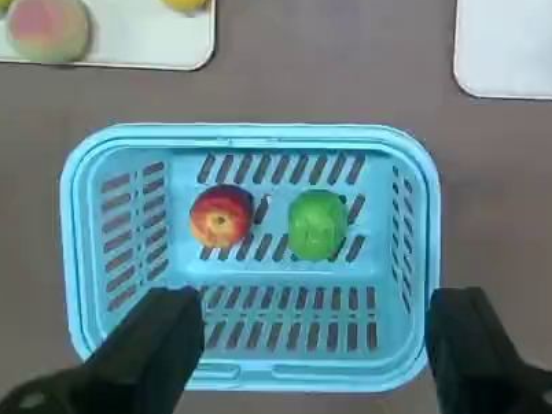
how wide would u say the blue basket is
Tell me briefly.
32.3 cm, roughly.
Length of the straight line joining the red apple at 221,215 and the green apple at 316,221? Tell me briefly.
Roughly 10.3 cm.
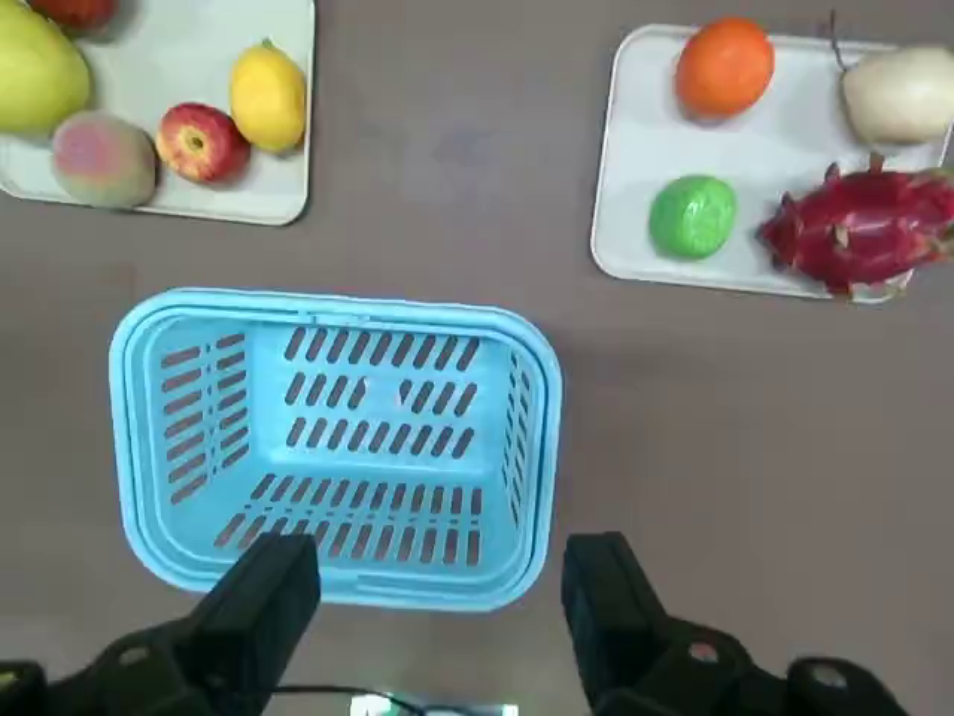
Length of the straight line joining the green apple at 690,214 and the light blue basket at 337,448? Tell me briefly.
Roughly 40.7 cm.
